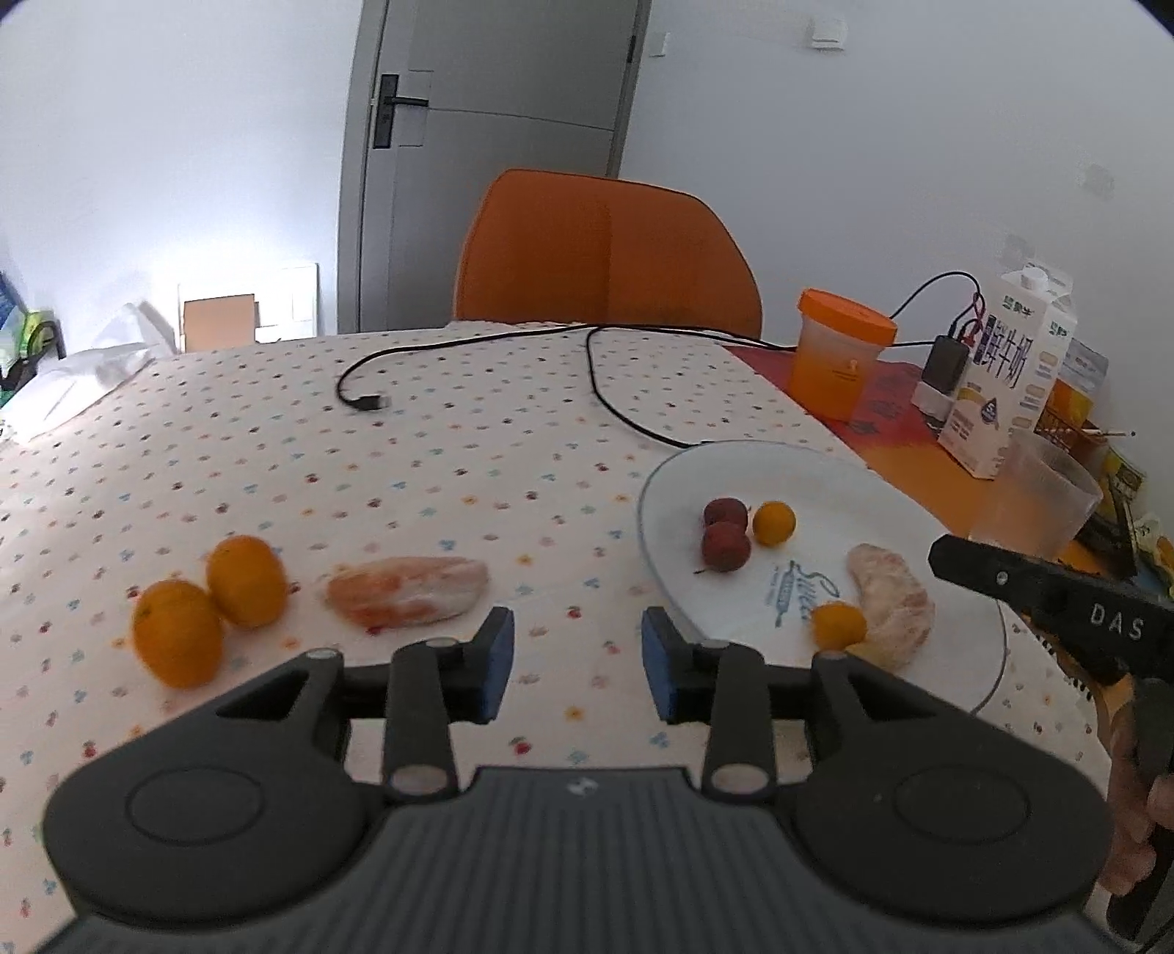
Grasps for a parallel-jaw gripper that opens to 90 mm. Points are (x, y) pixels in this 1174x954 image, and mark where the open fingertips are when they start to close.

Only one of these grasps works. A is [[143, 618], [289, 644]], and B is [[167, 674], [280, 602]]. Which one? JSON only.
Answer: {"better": "A", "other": "too_narrow"}

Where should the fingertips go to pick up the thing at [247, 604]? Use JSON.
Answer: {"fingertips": [[140, 688], [308, 589]]}

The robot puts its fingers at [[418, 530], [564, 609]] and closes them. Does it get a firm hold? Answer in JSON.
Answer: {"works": false, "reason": "slips"}

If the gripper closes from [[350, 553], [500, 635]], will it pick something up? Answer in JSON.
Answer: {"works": true}

